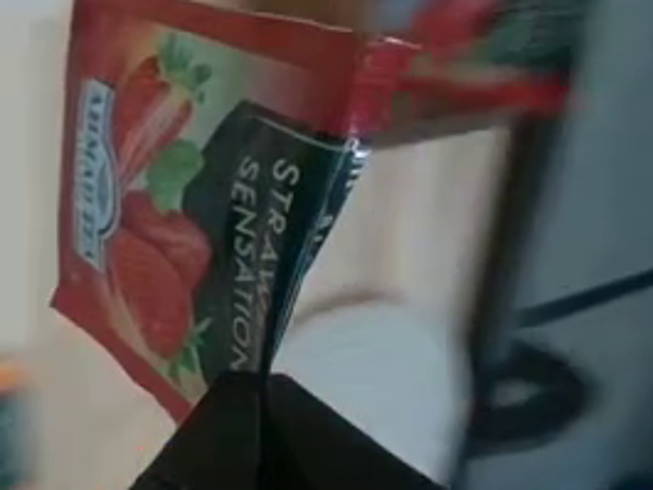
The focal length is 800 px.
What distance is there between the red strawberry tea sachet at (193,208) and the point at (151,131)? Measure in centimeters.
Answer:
1.5 cm.
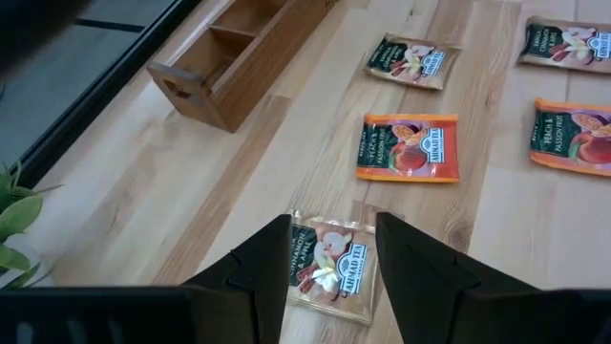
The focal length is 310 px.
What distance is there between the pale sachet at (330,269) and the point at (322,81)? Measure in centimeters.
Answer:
18.7 cm.
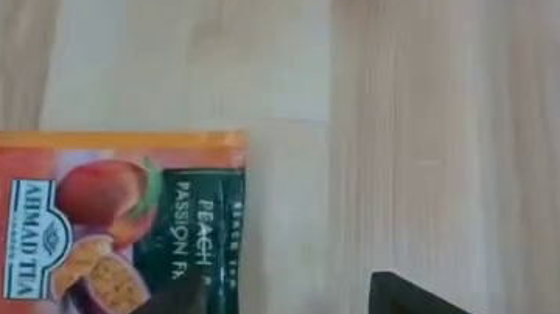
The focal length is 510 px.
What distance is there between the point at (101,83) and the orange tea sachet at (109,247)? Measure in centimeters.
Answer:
5.2 cm.
